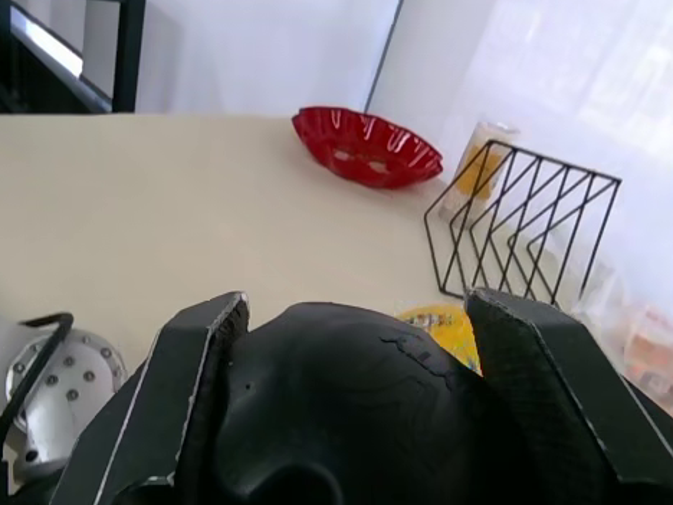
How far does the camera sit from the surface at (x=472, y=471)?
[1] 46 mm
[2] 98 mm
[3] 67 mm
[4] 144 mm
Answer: [3]
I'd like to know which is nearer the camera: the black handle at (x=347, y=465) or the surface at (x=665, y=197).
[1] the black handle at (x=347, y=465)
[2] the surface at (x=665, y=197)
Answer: [1]
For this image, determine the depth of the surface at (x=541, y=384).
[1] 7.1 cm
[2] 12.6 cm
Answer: [1]
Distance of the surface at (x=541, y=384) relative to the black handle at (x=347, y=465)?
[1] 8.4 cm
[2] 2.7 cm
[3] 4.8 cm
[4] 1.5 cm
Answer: [2]
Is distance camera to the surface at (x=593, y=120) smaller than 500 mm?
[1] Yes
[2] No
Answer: [2]
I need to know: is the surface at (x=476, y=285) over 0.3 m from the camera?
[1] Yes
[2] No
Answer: [1]
